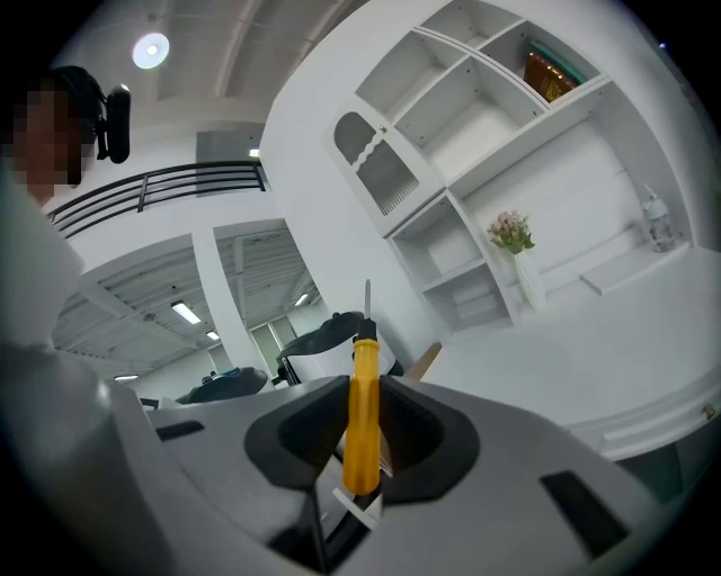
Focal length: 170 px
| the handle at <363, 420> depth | 97 mm |
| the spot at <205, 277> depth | 1117 mm |
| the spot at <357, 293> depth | 1275 mm |
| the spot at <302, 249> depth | 1667 mm |
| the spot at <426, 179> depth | 472 mm |
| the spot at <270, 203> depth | 1761 mm |
